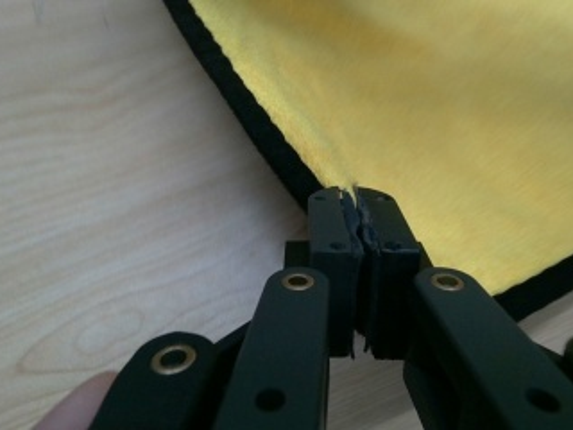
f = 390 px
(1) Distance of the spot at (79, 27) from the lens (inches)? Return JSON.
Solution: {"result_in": 8.7}
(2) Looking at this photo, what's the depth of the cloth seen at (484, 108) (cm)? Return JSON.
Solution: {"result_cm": 17.6}
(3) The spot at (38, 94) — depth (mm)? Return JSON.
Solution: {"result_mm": 199}
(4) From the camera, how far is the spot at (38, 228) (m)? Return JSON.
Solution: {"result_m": 0.167}
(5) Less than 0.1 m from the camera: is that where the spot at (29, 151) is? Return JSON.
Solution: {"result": false}
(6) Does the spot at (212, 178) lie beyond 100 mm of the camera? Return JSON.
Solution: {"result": true}
